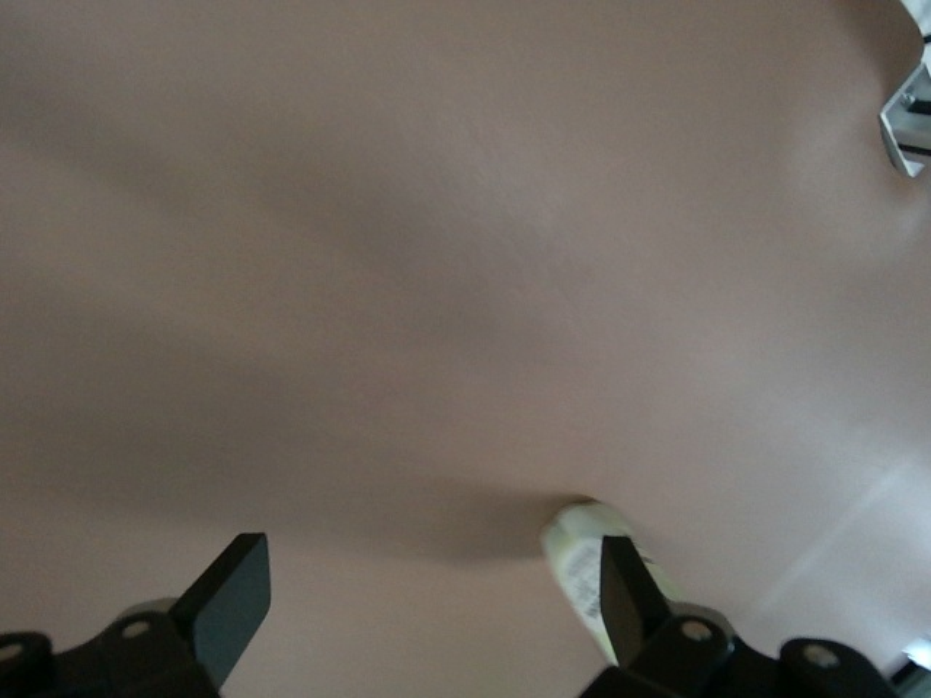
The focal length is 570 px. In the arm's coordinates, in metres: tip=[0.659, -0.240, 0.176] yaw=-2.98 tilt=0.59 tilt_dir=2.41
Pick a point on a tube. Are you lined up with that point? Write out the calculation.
Tube: pixel (579, 551)
Spot straight below the gripper: (319, 313)
Gap right in the picture ~ 0.173 m
Gap up in the picture ~ -0.248 m
Picture right, in the arm's axes = (cos(yaw), sin(yaw)) = (cos(-2.98), sin(-2.98)) = (-0.987, -0.161)
Picture up, in the arm's axes = (-sin(yaw), cos(yaw)) = (0.161, -0.987)
Move = gap right * picture right + gap up * picture up = 0.173 * (-0.987, -0.161) + (-0.248) * (0.161, -0.987) = (-0.211, 0.217) m
Goal = tip + move = (0.659, -0.240) + (-0.211, 0.217) = (0.448, -0.023) m
Distance to move = sqrt((-0.211)**2 + 0.217**2) = 0.303 m
Lined up (within 0.02 m)? 0.303 >= 0.02, so no
